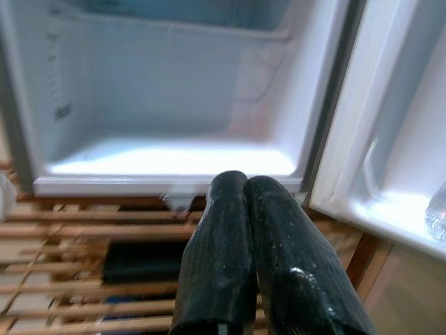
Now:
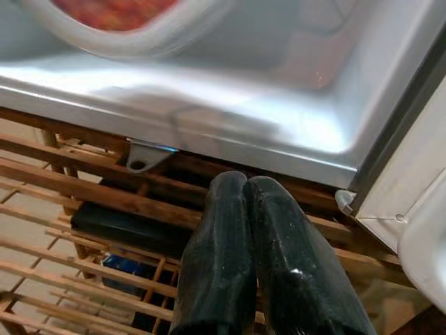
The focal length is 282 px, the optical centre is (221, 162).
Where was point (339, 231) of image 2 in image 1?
hidden
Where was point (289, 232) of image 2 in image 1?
on the gripper
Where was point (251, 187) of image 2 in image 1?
on the gripper
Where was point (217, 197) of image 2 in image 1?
on the gripper
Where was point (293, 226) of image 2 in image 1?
on the gripper
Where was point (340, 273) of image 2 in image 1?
on the gripper
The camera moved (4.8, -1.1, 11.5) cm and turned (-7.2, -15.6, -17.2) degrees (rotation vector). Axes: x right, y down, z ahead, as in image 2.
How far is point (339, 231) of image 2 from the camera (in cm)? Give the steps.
In image 1: hidden, so can't triangulate
Depth ≈ 24.2 cm
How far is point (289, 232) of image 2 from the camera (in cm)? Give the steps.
In image 1: it moves with the camera, so can't triangulate
Depth ≈ 6.3 cm
